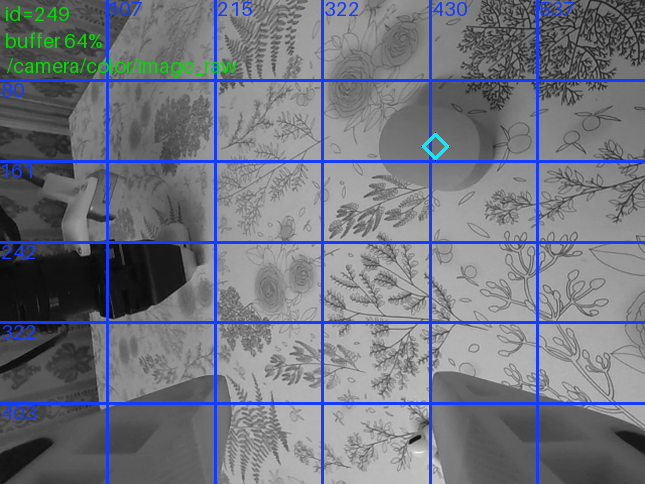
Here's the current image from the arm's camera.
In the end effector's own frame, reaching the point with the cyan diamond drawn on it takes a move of 6 cm to the right, 3 cm up and 13 cm forward.
